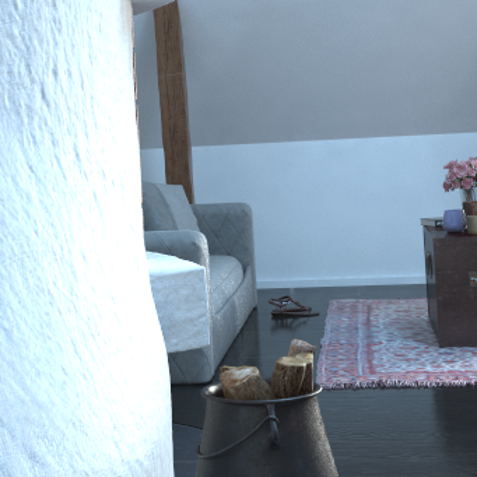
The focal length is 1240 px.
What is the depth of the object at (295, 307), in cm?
682.9
